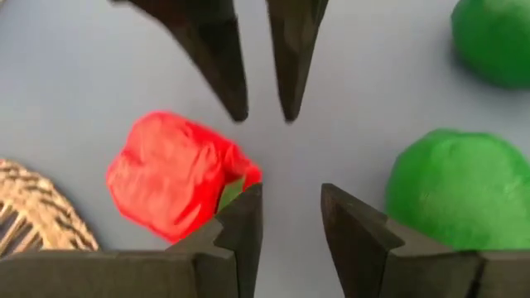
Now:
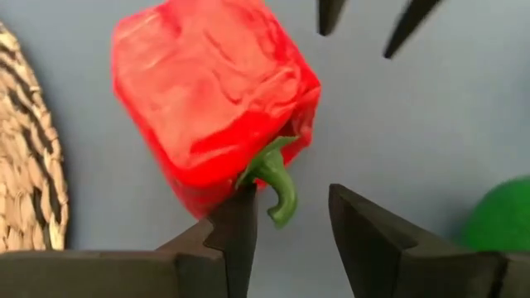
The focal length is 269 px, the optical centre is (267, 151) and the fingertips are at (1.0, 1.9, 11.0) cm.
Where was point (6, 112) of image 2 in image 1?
[57, 233]
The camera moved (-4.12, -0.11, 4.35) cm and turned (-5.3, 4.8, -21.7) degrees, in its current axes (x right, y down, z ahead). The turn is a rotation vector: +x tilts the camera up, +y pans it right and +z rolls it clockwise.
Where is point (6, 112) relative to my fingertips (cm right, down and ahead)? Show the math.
Same point in image 1: (57, 233)
Lens distortion: small
With the camera's turn undone = (57, 233) rotated by (5.3, -4.8, 21.7) degrees = (9, 120)
Shift in y = 120 - 112 = 8 px, too small to triangulate
Depth by eye ~ 12.8 cm
Right of the camera ~ -12.6 cm
Down from the camera ~ -1.9 cm
Offset = (right, down, depth) - fingertips = (-12.6, -1.9, 12.8) - (1.0, 1.9, 11.0) = (-13.6, -3.8, 1.8) cm
Would closing now pinch that exact spot? no
